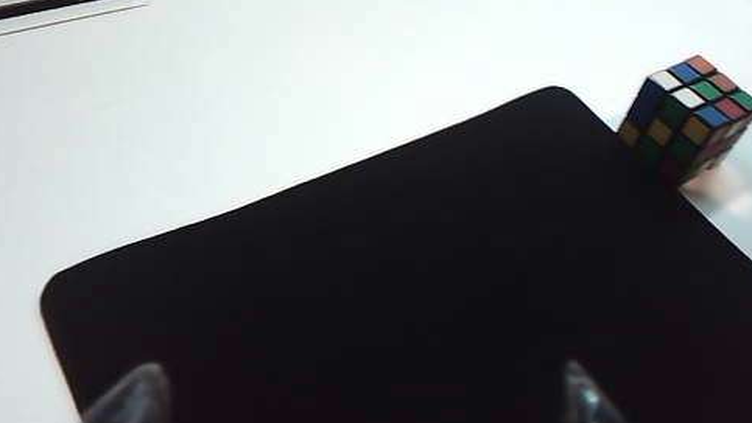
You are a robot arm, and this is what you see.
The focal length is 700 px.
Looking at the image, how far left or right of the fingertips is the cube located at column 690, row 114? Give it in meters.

The side-to-side move that centers the gripper on the cube located at column 690, row 114 is 0.171 m right.

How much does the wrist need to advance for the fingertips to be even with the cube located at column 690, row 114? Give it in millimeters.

The axial distance from the jaws to the cube located at column 690, row 114 is 329 mm.

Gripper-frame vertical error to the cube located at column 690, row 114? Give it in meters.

The up/down move of the end effector in its own frame that lines it up with the cube located at column 690, row 114 is 0.139 m down.

